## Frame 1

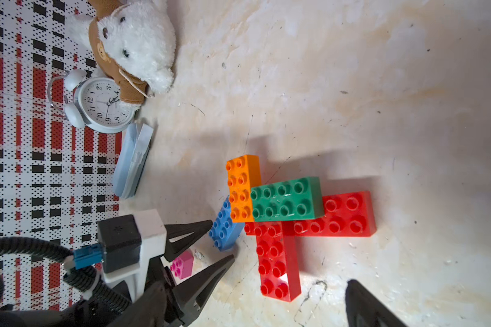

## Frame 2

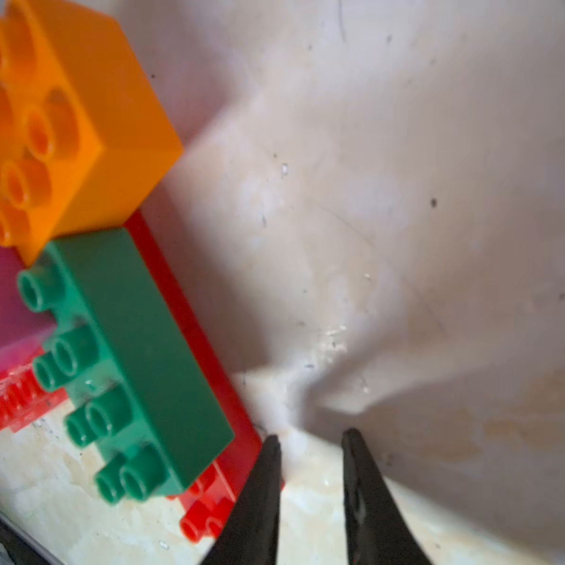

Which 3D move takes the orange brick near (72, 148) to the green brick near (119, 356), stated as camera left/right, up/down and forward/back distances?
right: 0 millimeters / down: 40 millimeters / forward: 15 millimeters
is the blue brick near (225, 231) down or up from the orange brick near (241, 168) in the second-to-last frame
down
